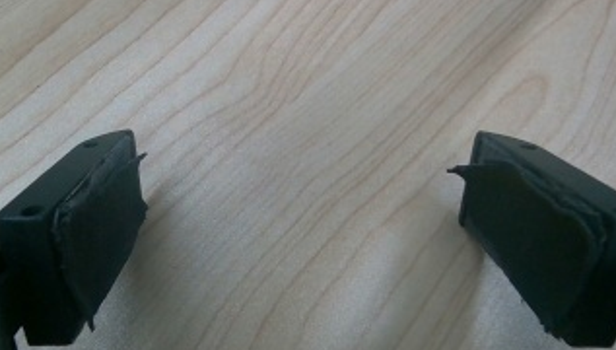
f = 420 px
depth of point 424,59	12.4 centimetres
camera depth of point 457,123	11.7 centimetres
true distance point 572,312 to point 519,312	3.3 centimetres
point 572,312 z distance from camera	6.7 centimetres
